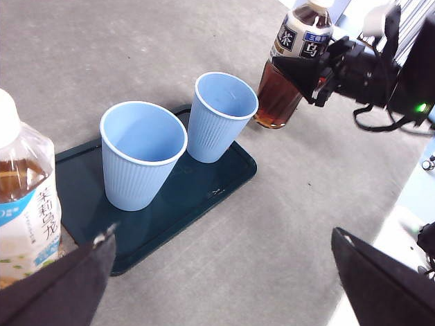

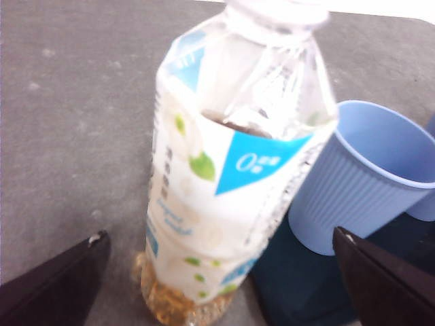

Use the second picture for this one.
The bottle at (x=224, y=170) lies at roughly 98 mm from the camera.
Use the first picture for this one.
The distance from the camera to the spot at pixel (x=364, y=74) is 383 mm.
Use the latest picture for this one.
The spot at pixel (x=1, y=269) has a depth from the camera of 206 mm.
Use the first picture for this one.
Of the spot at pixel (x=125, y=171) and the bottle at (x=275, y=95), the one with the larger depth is the bottle at (x=275, y=95).
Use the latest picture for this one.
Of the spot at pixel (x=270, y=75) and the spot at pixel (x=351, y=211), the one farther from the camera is the spot at pixel (x=351, y=211).
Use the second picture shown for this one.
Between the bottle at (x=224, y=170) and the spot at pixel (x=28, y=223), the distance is 203 mm.
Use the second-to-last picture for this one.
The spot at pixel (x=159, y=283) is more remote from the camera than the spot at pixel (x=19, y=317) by 264 mm.
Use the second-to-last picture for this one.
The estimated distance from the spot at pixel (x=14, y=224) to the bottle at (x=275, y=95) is 380 mm.
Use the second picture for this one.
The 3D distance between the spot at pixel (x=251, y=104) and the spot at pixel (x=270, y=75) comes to 10 mm.
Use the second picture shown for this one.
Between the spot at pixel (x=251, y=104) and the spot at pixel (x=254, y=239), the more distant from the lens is the spot at pixel (x=254, y=239).
